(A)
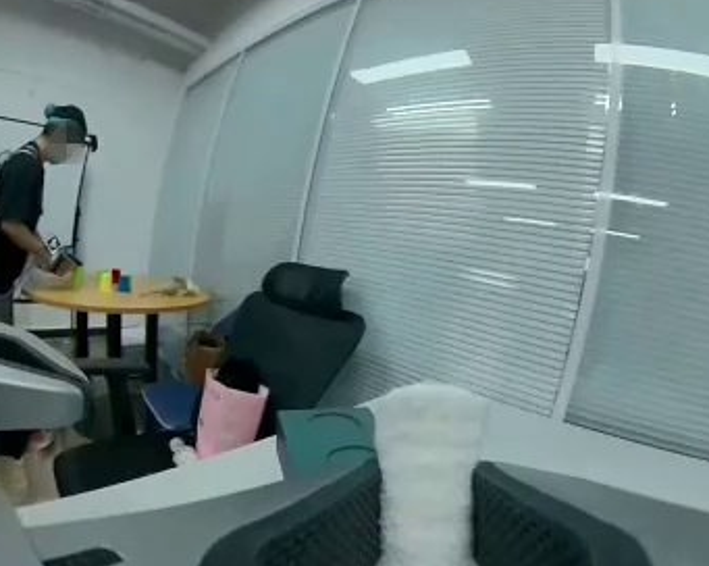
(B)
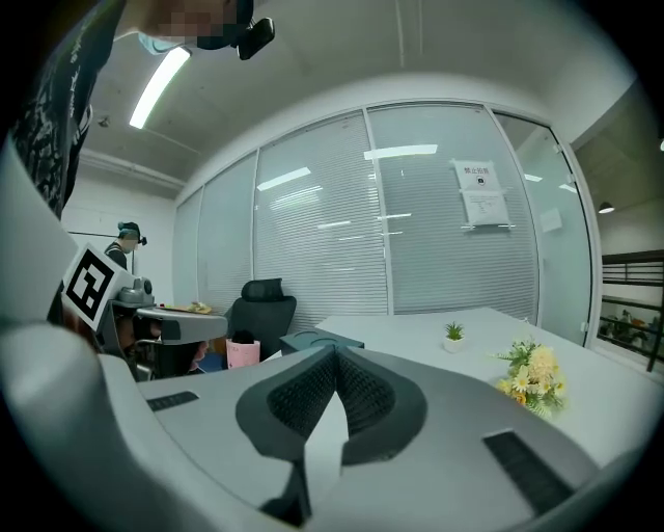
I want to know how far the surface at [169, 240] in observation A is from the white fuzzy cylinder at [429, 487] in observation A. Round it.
294 cm
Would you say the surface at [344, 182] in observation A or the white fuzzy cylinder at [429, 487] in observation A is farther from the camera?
the surface at [344, 182] in observation A
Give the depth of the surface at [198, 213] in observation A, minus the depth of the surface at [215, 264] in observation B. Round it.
63 cm
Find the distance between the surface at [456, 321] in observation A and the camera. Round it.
90 cm
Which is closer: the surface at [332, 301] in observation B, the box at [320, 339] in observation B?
the box at [320, 339] in observation B
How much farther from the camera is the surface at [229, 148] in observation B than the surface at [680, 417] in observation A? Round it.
111 cm
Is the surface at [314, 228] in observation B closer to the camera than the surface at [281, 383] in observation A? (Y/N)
N
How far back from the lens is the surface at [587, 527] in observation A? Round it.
4 cm
